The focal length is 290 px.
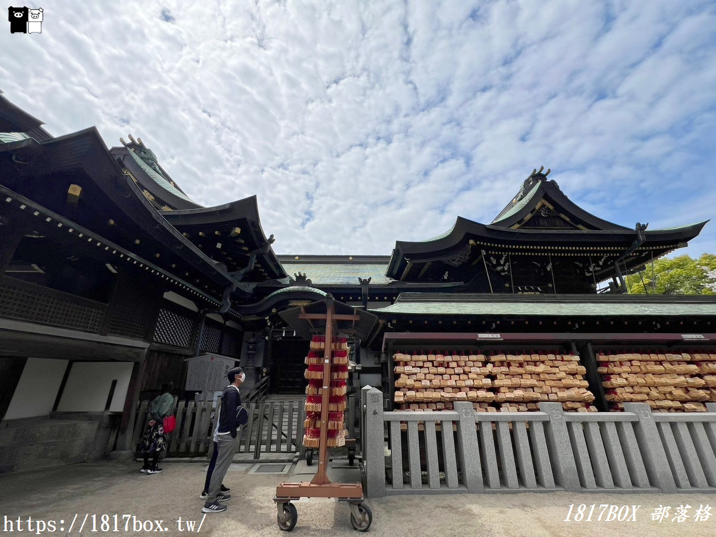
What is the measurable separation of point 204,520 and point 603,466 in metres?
6.54

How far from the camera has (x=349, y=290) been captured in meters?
12.5

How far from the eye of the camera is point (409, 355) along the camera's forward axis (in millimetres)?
7062

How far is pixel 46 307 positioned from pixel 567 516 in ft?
30.6

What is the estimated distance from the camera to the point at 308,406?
4.68m

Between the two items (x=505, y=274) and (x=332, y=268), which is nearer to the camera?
(x=505, y=274)

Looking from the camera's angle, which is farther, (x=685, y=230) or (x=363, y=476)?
(x=685, y=230)

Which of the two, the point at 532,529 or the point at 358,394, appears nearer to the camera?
the point at 532,529

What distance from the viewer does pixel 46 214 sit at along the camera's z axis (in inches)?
178

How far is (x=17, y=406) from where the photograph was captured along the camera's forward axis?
6469 mm

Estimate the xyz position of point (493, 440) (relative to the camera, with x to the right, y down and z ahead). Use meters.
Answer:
(2.42, 3.08, 5.22)

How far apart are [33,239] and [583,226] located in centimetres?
1584

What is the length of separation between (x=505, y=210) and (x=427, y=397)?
10.5 m

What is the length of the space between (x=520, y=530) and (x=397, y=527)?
1561 mm

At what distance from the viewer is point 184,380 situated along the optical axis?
918 centimetres

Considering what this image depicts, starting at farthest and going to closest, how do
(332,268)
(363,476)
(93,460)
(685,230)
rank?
(332,268)
(685,230)
(93,460)
(363,476)

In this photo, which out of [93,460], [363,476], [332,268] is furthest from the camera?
[332,268]

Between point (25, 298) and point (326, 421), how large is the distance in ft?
18.7

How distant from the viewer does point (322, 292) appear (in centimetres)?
998

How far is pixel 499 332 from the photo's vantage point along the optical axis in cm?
758

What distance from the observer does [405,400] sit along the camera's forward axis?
21.5 feet

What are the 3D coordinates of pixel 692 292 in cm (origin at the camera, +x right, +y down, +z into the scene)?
(2884, 202, 2508)

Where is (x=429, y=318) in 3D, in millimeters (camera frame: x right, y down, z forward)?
(1780, 1245, 7227)
